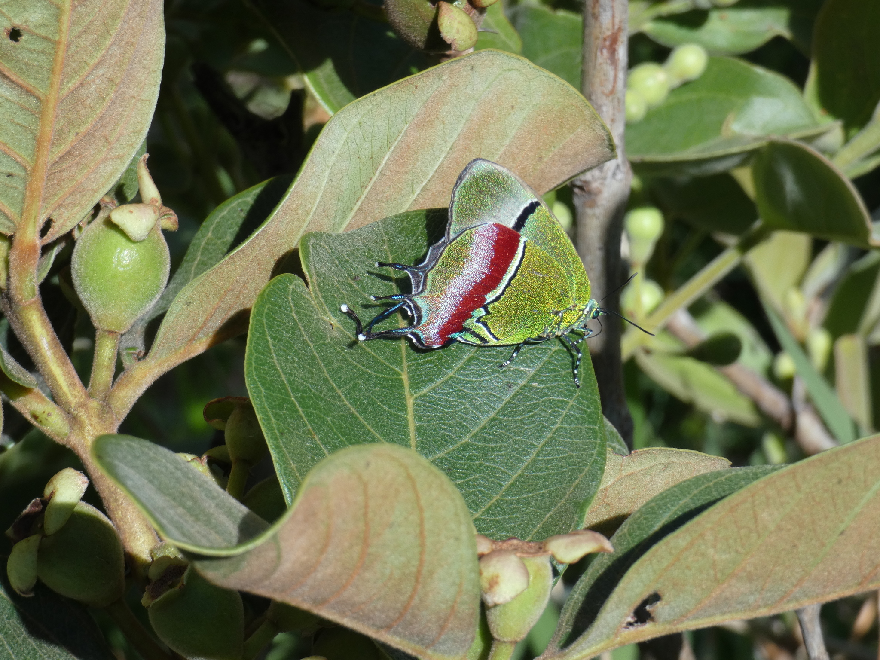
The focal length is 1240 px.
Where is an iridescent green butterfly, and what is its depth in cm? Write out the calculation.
Location: (493, 275)
Endpoints: (343, 312), (575, 253)
Size in pixels = √((575 - 343)² + (312 - 253)²) = 239 px
True size ≈ 3.4 cm
Distance = focal length · true size / size in pixels = 1240 · 3.4 / 239 = 17.6 cm
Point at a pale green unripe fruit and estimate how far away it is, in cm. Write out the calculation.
Location: (118, 273)
Endpoints: (113, 331), (122, 230)
Size in pixels = √((122 - 113)² + (331 - 230)²) = 101 px
True size ≈ 1.3 cm
Distance = focal length · true size / size in pixels = 1240 · 1.3 / 101 = 16.0 cm
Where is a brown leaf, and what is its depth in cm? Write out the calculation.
Location: (643, 481)
Endpoints: (587, 510), (717, 456)
Size in pixels = √((717 - 587)² + (510 - 456)²) = 141 px
True size ≈ 1.9 cm
Distance = focal length · true size / size in pixels = 1240 · 1.9 / 141 = 16.7 cm
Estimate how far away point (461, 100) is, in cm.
16.6
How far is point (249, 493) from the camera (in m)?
0.166
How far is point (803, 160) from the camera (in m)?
0.212
